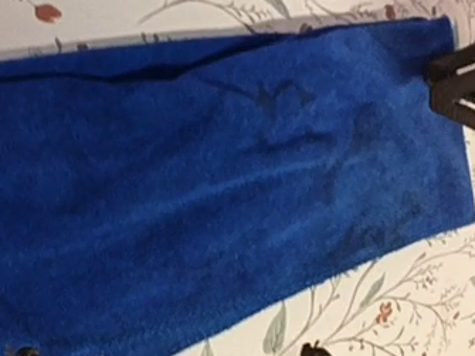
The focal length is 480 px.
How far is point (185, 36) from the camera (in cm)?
23.6
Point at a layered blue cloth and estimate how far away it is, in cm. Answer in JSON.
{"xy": [108, 204], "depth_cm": 20.6}
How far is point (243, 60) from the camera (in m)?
0.231
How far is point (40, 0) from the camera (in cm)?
21.0
